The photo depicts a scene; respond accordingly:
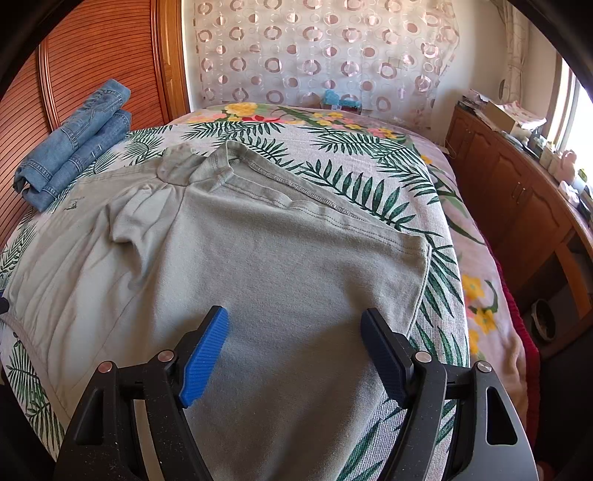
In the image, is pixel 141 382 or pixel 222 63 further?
pixel 222 63

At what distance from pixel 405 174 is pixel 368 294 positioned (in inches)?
6.41

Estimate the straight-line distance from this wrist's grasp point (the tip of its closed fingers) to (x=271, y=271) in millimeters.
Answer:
31

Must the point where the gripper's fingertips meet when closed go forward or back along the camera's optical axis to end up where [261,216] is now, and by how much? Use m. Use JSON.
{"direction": "forward", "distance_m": 0.030}

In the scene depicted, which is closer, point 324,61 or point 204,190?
point 204,190

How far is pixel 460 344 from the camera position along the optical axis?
0.351 feet

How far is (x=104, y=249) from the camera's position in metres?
0.136

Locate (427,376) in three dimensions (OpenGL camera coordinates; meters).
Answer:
(0.045, -0.040, -0.061)

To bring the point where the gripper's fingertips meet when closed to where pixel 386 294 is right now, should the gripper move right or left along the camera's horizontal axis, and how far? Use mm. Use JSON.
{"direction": "right", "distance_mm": 52}

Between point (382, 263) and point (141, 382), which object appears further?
point (382, 263)

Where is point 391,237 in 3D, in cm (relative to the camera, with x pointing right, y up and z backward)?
(6.8, 1.3, -15.1)

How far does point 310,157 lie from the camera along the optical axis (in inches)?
8.98

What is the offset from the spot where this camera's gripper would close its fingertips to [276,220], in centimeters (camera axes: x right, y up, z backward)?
(-1.2, 6.0, -2.8)

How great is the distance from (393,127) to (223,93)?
1506mm

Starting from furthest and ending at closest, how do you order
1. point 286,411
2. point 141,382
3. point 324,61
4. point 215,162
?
1. point 324,61
2. point 215,162
3. point 286,411
4. point 141,382

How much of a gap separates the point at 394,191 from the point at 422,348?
144mm

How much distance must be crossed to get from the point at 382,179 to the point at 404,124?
1.819 m

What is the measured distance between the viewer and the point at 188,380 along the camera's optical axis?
66mm

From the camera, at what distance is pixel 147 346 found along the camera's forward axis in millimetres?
99

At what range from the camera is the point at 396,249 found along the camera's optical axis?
0.472 feet

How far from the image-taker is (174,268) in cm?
13.1

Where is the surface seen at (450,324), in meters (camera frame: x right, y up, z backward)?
(0.095, -0.042, -0.115)

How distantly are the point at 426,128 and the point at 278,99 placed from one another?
1245 millimetres

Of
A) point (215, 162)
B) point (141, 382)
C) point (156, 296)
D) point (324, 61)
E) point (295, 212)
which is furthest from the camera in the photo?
point (324, 61)

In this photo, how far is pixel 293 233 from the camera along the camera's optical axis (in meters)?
0.151

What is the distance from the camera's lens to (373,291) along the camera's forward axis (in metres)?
0.126

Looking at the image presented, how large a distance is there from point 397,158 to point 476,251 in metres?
0.458
